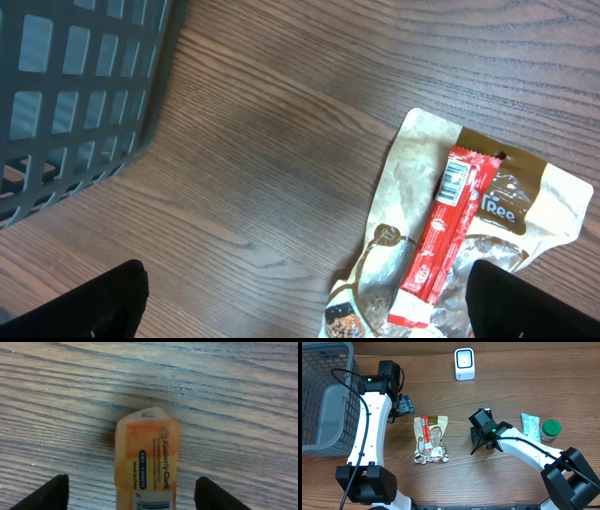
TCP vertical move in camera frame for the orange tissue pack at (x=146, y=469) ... up
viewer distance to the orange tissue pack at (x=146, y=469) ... 0.077 meters
